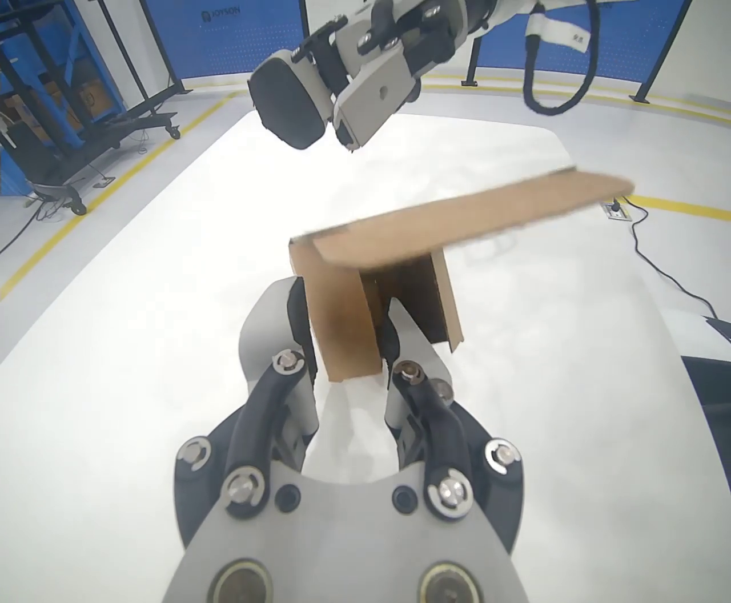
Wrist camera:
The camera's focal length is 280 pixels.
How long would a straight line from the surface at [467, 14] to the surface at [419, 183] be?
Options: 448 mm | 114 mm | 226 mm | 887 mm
226 mm
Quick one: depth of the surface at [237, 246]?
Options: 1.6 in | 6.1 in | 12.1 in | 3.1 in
12.1 in
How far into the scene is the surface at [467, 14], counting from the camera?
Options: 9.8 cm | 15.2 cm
15.2 cm
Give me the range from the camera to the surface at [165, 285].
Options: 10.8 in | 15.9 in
10.8 in
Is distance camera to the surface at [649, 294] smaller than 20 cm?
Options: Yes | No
No
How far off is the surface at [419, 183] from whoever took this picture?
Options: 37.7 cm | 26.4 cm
37.7 cm
